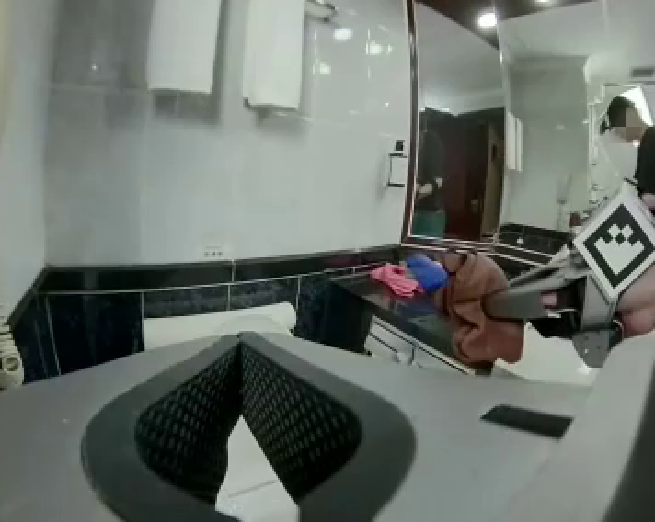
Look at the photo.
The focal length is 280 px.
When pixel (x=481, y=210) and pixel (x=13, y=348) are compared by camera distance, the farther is pixel (x=481, y=210).
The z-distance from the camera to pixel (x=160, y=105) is 0.46 meters.
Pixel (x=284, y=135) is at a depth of 0.68 meters.
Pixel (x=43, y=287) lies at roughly 0.40 meters from the camera.
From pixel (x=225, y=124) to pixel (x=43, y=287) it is 0.57 meters.
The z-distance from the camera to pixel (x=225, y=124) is 0.57 meters.
